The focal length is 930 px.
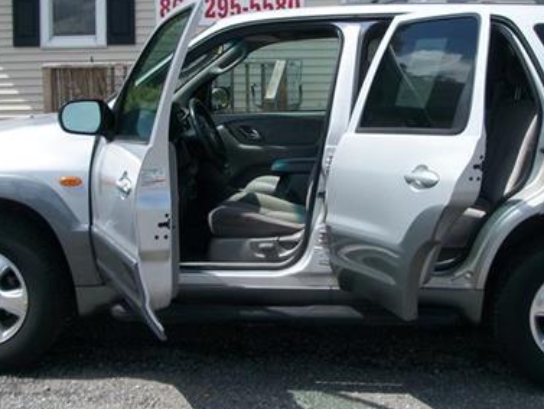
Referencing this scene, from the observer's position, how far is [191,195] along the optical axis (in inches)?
192

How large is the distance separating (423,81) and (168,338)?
6.76 feet

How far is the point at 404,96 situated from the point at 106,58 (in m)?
9.57

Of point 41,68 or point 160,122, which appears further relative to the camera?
point 41,68

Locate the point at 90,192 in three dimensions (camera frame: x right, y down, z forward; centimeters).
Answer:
(-85, -5, 440)

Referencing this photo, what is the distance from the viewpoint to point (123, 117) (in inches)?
176

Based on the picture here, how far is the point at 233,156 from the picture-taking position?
5.49 m

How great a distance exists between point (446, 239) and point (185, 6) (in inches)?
61.3

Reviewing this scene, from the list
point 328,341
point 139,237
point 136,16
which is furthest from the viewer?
point 136,16

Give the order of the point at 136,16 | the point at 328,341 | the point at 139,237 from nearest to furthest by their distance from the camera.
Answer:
the point at 139,237
the point at 328,341
the point at 136,16

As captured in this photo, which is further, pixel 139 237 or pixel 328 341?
pixel 328 341

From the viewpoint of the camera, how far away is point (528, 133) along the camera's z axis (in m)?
4.29

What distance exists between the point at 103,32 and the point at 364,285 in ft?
32.3

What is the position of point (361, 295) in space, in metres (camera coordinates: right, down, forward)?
(0.41, 0.41, 4.24)

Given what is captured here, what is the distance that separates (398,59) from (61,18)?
9.90m

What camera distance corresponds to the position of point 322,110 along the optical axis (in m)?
5.75

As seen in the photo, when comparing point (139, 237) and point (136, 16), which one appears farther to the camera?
point (136, 16)

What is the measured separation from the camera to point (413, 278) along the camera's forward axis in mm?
3898

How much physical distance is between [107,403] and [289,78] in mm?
4021

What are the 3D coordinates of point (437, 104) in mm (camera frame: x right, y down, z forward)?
(737, -442, 4104)

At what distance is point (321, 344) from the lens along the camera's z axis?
5097 mm

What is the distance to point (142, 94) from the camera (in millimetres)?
4398

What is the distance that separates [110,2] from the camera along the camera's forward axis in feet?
42.9
